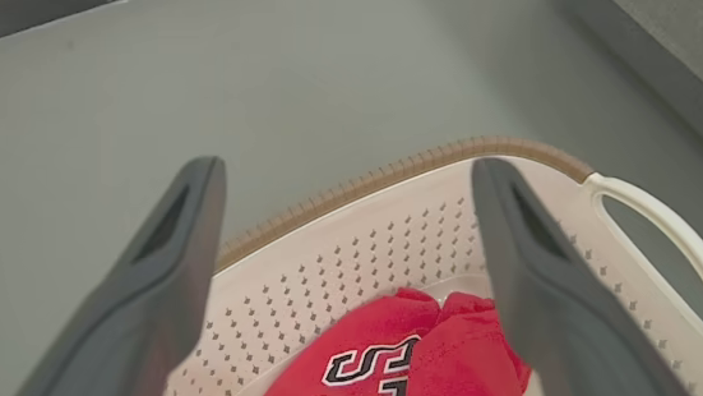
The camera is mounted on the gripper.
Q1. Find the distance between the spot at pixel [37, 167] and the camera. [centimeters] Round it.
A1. ~57 cm

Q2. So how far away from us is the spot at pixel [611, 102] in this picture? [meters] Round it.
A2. ~0.60 m

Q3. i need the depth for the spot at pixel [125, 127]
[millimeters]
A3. ~590 mm

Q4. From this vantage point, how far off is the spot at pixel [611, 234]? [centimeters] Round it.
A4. ~36 cm

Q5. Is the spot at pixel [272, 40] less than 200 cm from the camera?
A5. Yes

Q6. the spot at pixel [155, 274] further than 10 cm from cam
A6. No

